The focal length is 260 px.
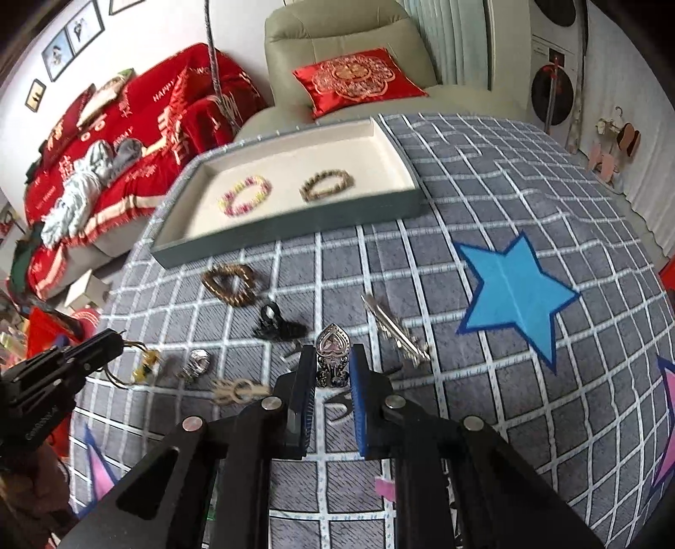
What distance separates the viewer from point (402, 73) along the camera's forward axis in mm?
726

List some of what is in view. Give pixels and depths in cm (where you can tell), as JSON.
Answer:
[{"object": "silver clip", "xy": [333, 354], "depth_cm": 12.5}, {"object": "gold bangle", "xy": [127, 363]}]

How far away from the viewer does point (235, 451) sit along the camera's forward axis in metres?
0.05

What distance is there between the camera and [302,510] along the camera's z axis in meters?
0.12

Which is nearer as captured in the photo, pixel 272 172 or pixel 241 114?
pixel 272 172

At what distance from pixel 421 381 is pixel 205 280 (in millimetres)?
195

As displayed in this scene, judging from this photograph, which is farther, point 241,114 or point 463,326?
point 241,114

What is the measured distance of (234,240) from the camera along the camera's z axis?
24.1 centimetres

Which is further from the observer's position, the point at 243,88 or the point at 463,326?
the point at 243,88

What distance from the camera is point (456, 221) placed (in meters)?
0.22

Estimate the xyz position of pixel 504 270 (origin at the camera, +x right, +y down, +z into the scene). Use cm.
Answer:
(14.7, -1.6, 18.3)

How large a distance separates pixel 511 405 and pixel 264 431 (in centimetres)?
15.6

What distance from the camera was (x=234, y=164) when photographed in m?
0.37

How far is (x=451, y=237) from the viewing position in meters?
0.21

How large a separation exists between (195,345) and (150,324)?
3.10 inches

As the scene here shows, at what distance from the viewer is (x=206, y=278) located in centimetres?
21.8

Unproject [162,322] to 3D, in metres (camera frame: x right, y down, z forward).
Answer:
(-0.171, 0.034, 0.223)

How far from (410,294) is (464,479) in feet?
0.50
